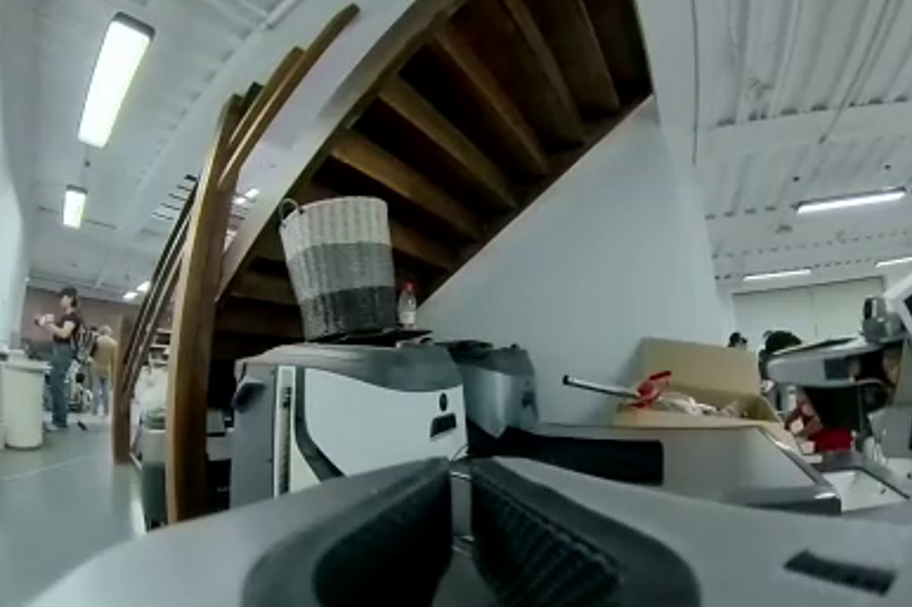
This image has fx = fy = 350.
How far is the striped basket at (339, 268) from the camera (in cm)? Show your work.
True size ~ 33.6 cm
Edges: (289, 274), (392, 261)
Apparent size = sqrt((392 - 289)**2 + (274 - 261)**2) = 104 px
Depth = focal length * true size / apparent size = 350 * 33.6 / 104 = 113.1 cm
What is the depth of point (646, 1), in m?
1.085
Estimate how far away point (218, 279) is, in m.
1.432
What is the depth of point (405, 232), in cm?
188.6
